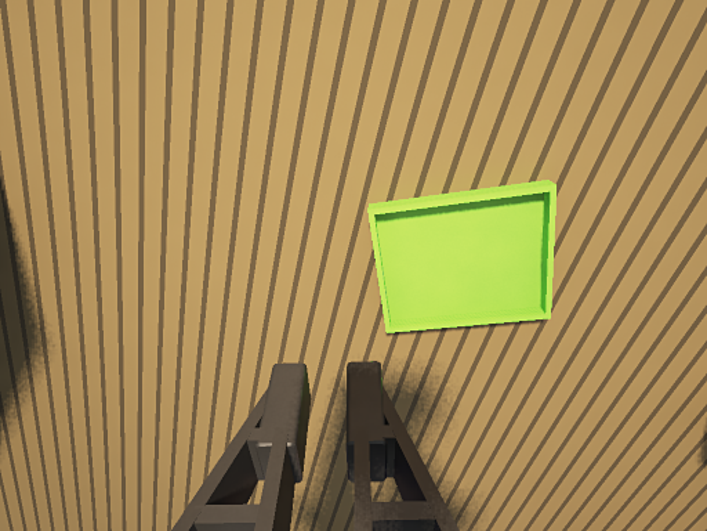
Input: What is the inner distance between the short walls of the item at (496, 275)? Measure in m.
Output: 0.08m
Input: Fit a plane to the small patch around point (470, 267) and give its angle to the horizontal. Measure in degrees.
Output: 0 deg
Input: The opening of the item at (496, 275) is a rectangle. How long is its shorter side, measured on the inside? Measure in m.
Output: 0.07m
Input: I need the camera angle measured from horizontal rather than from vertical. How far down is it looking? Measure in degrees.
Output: 65 deg
